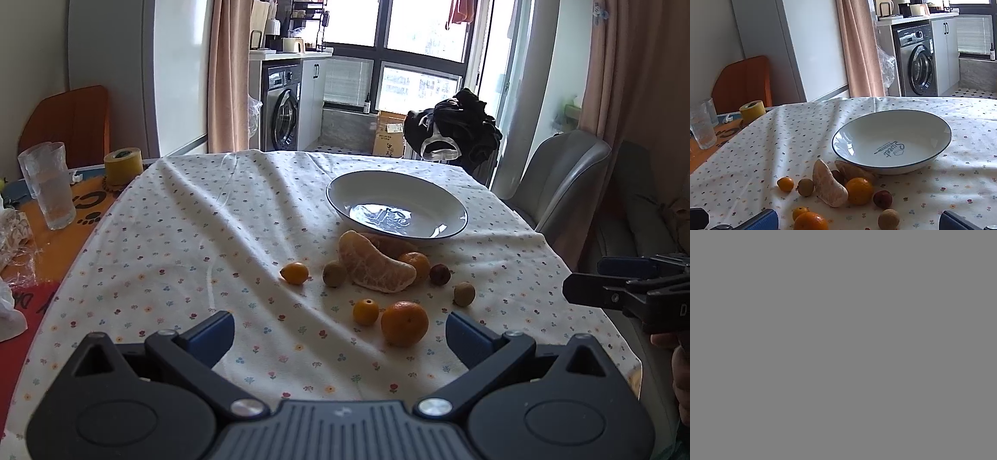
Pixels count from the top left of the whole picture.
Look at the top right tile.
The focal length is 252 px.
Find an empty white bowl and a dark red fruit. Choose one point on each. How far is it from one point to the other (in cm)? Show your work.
Empty white bowl: at (934, 128), depth ≈ 44.9 cm
Dark red fruit: at (882, 199), depth ≈ 32.9 cm
Offset across the image ≈ 15.2 cm
Depth offset = 44.9 - 32.9 = 12.0 cm
Total distance = √(offset across the image² + depth offset²) = √(15.2² + 12.0²) = 19.4 cm
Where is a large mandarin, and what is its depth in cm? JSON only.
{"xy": [810, 228], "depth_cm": 28.5}
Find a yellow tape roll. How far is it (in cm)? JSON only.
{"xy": [752, 110], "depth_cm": 73.0}
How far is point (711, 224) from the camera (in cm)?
35.4
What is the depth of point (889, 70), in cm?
168.2
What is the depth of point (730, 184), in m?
0.451
